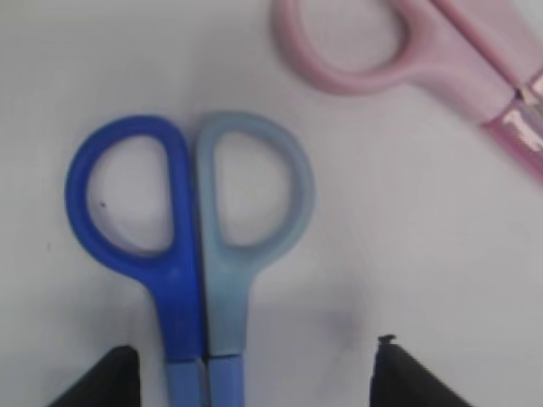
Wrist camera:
Side of the pink scissors at (464,55) with respect to the end effector: left or right? right
How far ahead of the fingertips is the blue scissors at (198,294), measured along the gripper's pointing direction? 0.7 centimeters
Distance the end effector must still advance to draw level with the pink scissors at (464,55)? 1.7 centimeters
How far do I shift left or right to line up with the blue scissors at (198,294)? left by 1.3 centimeters
which way in the cam pic up or down so the jaws face the pink scissors at (464,55) up
